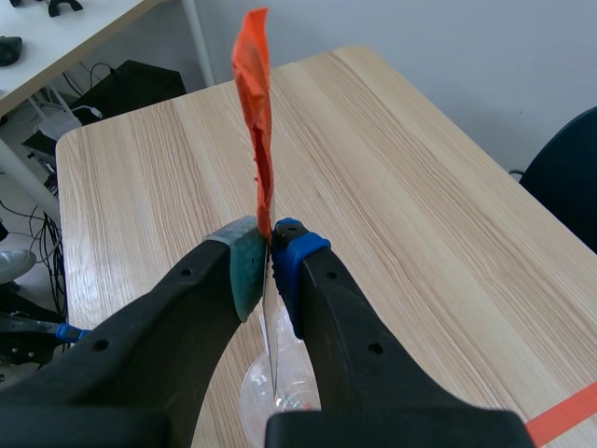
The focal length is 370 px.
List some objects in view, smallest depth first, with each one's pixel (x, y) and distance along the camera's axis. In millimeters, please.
- clear plastic cup: [297, 386], 367 mm
- black chair: [562, 176], 558 mm
- white power adapter: [54, 125], 1023 mm

